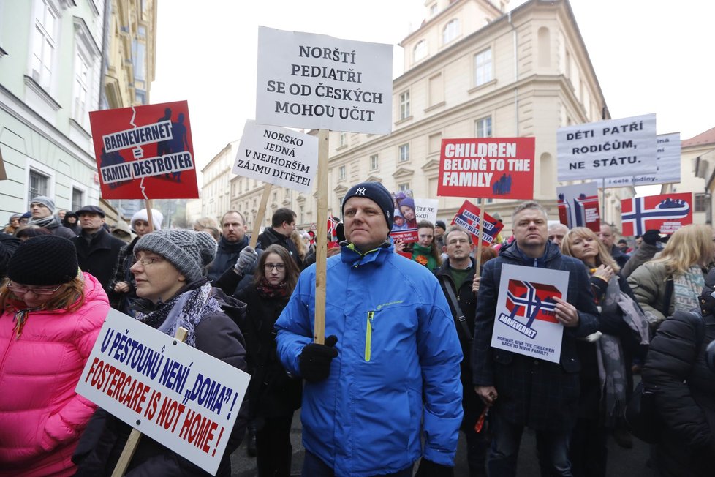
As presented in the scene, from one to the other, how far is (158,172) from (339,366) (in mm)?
2765

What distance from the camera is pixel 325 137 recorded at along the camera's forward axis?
7.26 ft

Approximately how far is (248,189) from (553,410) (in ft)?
171

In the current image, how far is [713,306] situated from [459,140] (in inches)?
124

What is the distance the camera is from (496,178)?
459 cm

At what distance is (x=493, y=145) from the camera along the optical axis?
15.0 feet

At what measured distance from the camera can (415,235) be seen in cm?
524

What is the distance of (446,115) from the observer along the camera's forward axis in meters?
25.1

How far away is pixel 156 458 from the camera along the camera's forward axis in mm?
1514

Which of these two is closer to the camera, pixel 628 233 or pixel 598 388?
pixel 598 388

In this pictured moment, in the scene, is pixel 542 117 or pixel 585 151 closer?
pixel 585 151

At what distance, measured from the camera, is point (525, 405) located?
2.54 metres

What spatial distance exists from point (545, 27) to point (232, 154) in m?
52.2

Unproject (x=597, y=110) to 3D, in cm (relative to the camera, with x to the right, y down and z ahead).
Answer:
(2213, -1176, 3669)

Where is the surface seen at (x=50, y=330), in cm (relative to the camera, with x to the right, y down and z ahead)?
(-145, 43, 188)

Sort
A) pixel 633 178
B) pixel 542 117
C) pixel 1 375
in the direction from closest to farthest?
pixel 1 375 < pixel 633 178 < pixel 542 117

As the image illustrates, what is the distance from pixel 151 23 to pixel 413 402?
4459 centimetres

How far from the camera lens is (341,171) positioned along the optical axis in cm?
3419

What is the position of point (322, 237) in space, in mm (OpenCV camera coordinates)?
(-179, -6, 2010)

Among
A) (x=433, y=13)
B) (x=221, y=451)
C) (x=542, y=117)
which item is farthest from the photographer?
(x=433, y=13)

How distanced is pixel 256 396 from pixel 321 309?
1245 millimetres

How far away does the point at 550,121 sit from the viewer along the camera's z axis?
2030 centimetres

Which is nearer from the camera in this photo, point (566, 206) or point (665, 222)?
point (566, 206)
